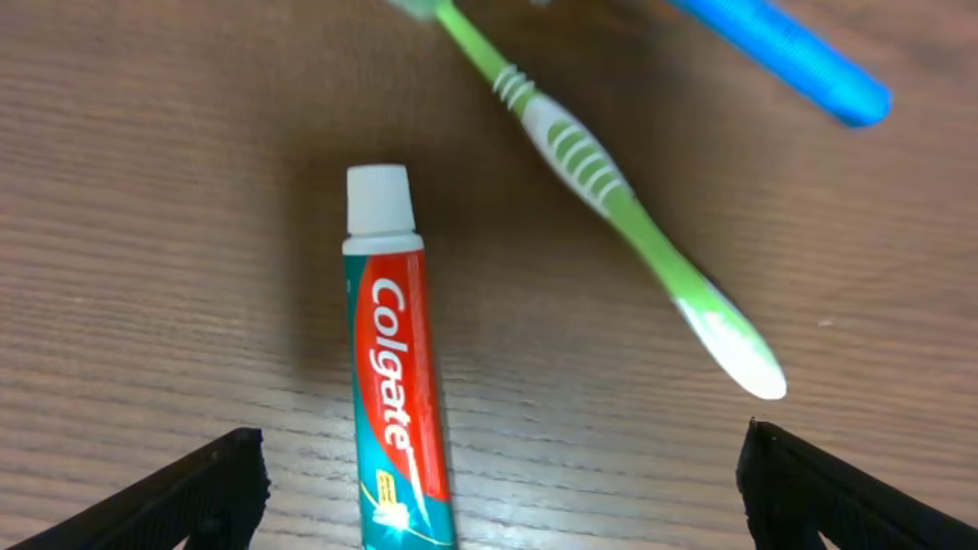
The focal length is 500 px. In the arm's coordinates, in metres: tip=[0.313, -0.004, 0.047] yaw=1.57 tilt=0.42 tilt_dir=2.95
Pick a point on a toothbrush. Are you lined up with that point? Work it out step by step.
Toothbrush: pixel (612, 214)
Where the gripper would land: (474, 377)
Offset right in the picture ≈ 0.039 m
Offset up in the picture ≈ 0.050 m
Picture right, in the arm's axes = (cos(yaw), sin(yaw)) = (cos(1.57), sin(1.57)) = (0.001, 1.000)
Picture up, in the arm's axes = (-sin(yaw), cos(yaw)) = (-1.000, 0.001)
Move = offset right * picture right + offset up * picture up = 0.039 * (0.001, 1.000) + 0.050 * (-1.000, 0.001) = (-0.050, 0.039) m
New position = tip + move = (0.313, -0.004) + (-0.050, 0.039) = (0.263, 0.035) m
Length of the move = sqrt((-0.050)^2 + 0.039^2) = 0.063 m
Lined up (within 0.02 m)? 0.063 >= 0.02, so no
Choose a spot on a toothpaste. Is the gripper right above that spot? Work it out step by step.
Toothpaste: pixel (395, 405)
Where the gripper would land: (474, 377)
Offset right in the picture ≈ -0.022 m
Offset up in the picture ≈ -0.002 m
Picture right, in the arm's axes = (cos(yaw), sin(yaw)) = (cos(1.57), sin(1.57)) = (0.001, 1.000)
Picture up, in the arm's axes = (-sin(yaw), cos(yaw)) = (-1.000, 0.001)
Move = offset right * picture right + offset up * picture up = -0.022 * (0.001, 1.000) + (-0.002) * (-1.000, 0.001) = (0.002, -0.022) m
New position = tip + move = (0.313, -0.004) + (0.002, -0.022) = (0.315, -0.026) m
Length of the move = sqrt(0.002^2 + (-0.022)^2) = 0.022 m
Lined up (within 0.02 m)? 0.022 >= 0.02, so no
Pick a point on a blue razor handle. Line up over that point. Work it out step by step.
Blue razor handle: pixel (795, 61)
Where the gripper would land: (474, 377)
Offset right in the picture ≈ 0.092 m
Offset up in the picture ≈ 0.095 m
Picture right, in the arm's axes = (cos(yaw), sin(yaw)) = (cos(1.57), sin(1.57)) = (0.001, 1.000)
Picture up, in the arm's axes = (-sin(yaw), cos(yaw)) = (-1.000, 0.001)
Move = offset right * picture right + offset up * picture up = 0.092 * (0.001, 1.000) + 0.095 * (-1.000, 0.001) = (-0.095, 0.092) m
New position = tip + move = (0.313, -0.004) + (-0.095, 0.092) = (0.218, 0.088) m
Length of the move = sqrt((-0.095)^2 + 0.092^2) = 0.132 m
Lined up already (within 0.02 m)? 0.132 >= 0.02, so no
